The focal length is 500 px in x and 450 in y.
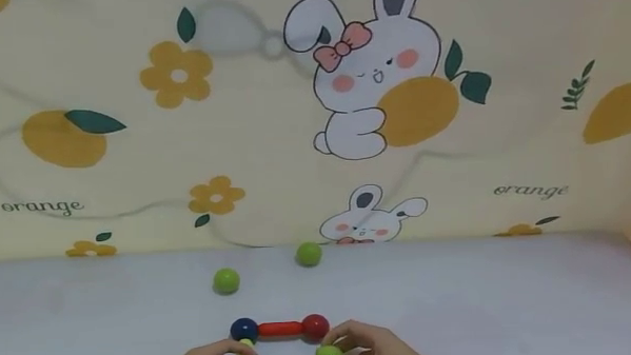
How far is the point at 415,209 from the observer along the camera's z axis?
0.697 m

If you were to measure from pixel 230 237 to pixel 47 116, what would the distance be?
0.984 feet

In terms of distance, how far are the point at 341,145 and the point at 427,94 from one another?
0.106 m

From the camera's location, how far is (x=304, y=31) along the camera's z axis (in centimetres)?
48.7

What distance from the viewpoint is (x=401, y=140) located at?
59.1cm

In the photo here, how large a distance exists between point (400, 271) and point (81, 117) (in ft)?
1.570

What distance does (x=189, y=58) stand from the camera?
19.09 inches

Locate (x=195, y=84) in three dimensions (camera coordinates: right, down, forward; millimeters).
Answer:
(-118, -100, 503)

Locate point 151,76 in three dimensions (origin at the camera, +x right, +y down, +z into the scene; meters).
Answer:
(-0.158, -0.107, 0.489)

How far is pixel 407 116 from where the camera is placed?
0.570 m

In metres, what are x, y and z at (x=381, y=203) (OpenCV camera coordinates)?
(0.086, 0.040, 0.680)

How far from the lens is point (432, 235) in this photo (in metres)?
0.762

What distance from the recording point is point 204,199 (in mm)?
631

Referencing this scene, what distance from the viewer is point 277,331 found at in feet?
1.891

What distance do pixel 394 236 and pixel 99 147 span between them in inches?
16.83

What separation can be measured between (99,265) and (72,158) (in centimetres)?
21.7

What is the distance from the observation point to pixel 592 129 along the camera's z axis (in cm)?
63.3
